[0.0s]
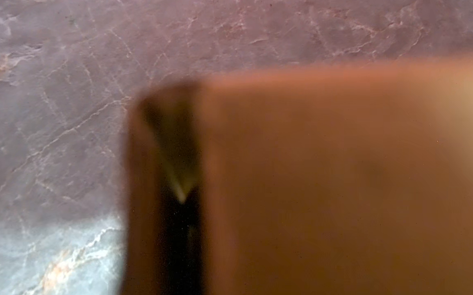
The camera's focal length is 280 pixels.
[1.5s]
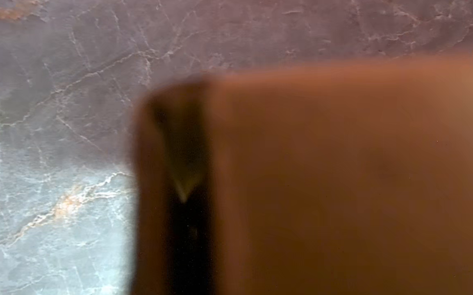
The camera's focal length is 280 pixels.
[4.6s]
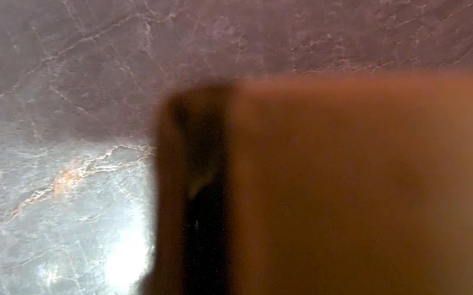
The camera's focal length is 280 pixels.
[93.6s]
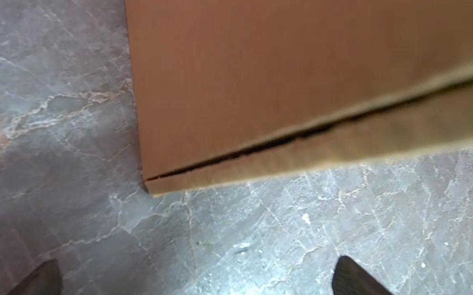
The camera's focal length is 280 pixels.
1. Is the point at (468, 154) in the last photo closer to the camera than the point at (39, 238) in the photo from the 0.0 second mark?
Nope.
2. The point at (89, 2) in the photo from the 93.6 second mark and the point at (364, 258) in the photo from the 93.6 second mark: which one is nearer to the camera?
The point at (89, 2) in the photo from the 93.6 second mark.
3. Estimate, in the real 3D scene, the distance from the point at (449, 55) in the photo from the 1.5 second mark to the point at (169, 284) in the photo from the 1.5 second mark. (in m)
0.209 m.
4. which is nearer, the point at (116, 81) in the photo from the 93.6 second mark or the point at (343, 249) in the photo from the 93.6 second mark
The point at (116, 81) in the photo from the 93.6 second mark.
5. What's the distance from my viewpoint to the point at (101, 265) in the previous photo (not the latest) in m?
0.149 m.
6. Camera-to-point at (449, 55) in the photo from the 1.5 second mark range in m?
0.187 m.
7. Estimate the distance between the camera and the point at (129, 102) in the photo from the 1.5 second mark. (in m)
0.143 m.
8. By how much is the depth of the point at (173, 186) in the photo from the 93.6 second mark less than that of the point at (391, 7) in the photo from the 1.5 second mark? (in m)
0.064 m.
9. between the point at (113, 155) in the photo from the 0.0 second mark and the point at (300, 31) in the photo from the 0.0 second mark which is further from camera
The point at (300, 31) in the photo from the 0.0 second mark.
